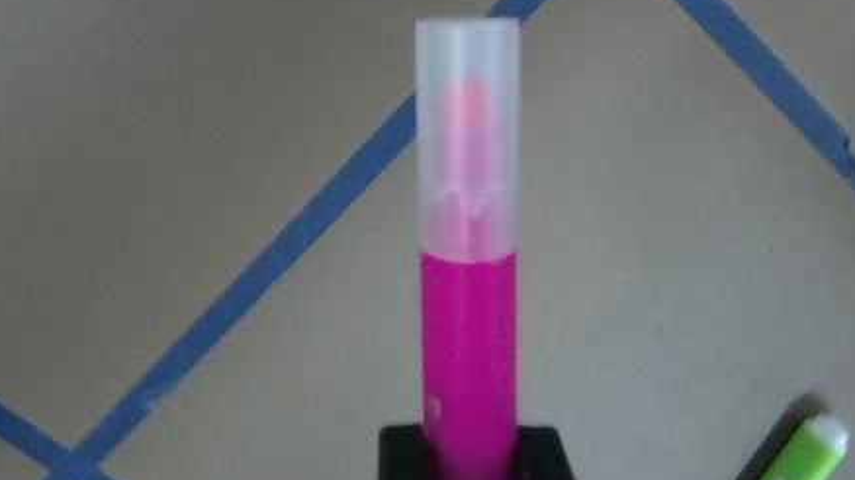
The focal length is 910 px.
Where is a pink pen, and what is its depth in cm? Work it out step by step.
Pixel: (464, 55)
Endpoints: (423, 323), (515, 323)
Size in pixels = 515 - 423 = 92 px
True size ≈ 1.5 cm
Depth = focal length · true size / size in pixels = 910 · 1.5 / 92 = 14.8 cm
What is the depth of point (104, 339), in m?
0.281
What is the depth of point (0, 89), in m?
0.255
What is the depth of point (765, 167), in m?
0.278
